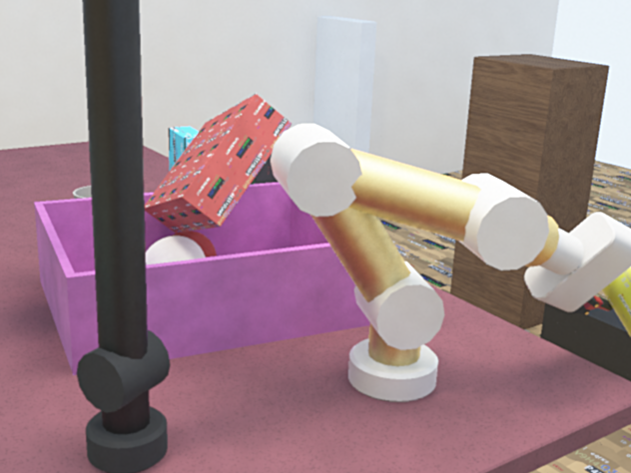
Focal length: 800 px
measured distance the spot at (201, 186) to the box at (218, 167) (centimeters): 3.2
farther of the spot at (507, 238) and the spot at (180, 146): spot at (180, 146)
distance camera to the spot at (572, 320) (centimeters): 261.0
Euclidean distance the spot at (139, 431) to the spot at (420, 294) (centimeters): 31.8
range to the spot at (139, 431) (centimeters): 74.8
